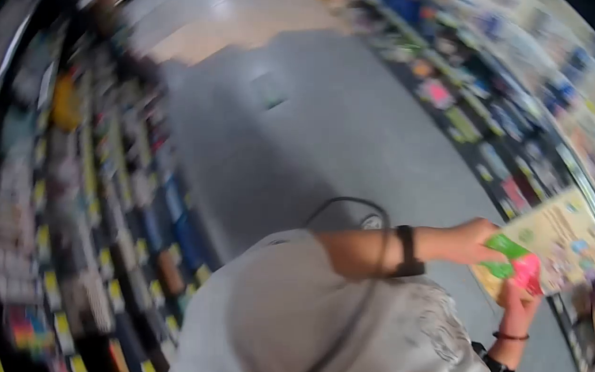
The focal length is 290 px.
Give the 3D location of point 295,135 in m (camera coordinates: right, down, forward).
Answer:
(-0.015, -0.284, 1.650)

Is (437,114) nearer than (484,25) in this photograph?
No

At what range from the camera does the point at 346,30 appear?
5.415 ft

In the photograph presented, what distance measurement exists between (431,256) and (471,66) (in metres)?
1.123

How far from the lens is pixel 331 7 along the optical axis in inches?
65.90

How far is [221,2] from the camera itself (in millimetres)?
2193

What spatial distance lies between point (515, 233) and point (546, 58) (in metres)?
0.830

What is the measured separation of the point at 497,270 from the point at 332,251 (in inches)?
10.48

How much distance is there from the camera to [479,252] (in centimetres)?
37.5

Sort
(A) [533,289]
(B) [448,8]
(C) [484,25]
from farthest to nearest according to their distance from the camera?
(B) [448,8] → (C) [484,25] → (A) [533,289]

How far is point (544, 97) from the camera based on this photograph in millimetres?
712

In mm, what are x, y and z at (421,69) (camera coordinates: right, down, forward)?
(644, -632, 1368)

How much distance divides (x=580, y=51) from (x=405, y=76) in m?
1.044

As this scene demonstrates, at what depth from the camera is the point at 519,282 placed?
337 mm

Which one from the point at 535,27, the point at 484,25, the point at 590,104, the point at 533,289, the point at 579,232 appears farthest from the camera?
the point at 484,25

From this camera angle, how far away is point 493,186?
4.043ft

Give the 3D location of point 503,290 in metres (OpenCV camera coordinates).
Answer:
(0.326, 0.172, 0.360)

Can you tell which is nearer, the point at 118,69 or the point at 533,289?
the point at 533,289

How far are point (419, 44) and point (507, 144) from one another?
0.667 metres

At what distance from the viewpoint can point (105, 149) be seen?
1103mm

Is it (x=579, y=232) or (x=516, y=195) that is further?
(x=516, y=195)

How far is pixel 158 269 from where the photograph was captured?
104.6 cm

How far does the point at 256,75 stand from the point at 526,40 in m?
1.524
